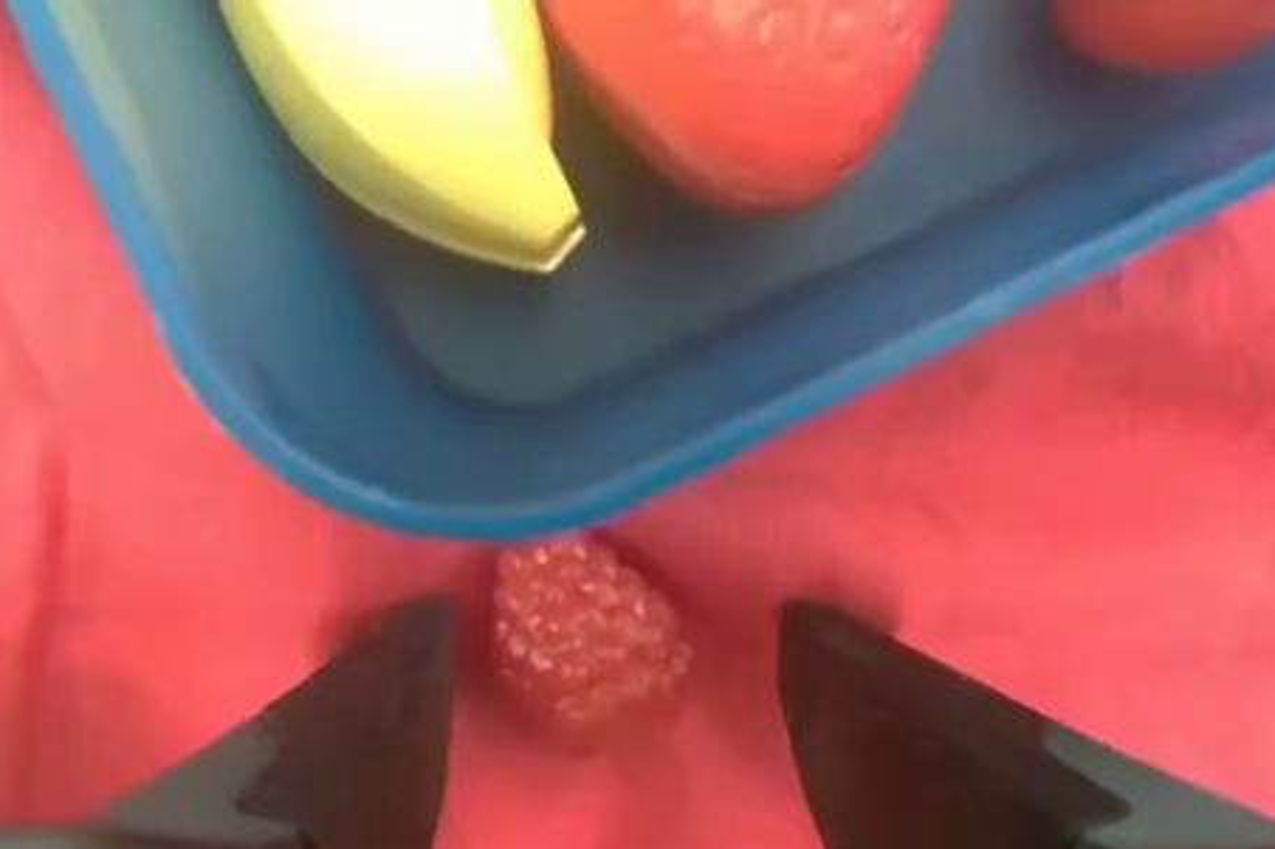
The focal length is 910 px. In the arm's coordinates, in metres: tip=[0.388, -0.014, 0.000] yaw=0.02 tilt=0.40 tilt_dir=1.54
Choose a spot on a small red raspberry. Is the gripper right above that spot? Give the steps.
Small red raspberry: pixel (588, 636)
Going straight down, the gripper lands at: (597, 655)
Gap right in the image ≈ -0.001 m
Gap up in the image ≈ 0.002 m
Image right, in the arm's axes = (cos(yaw), sin(yaw)) = (cos(0.02), sin(0.02)) = (1.000, 0.020)
Image up, in the arm's axes = (-sin(yaw), cos(yaw)) = (-0.020, 1.000)
Move = gap right × image right + gap up × image up = -0.001 × (1.000, 0.020) + 0.002 × (-0.020, 1.000) = (-0.001, 0.002) m
New position = tip + move = (0.388, -0.014) + (-0.001, 0.002) = (0.387, -0.012) m
Length of the move = √((-0.001)² + 0.002²) = 0.002 m
Lined up (within 0.02 m)? 0.002 < 0.02, so yes
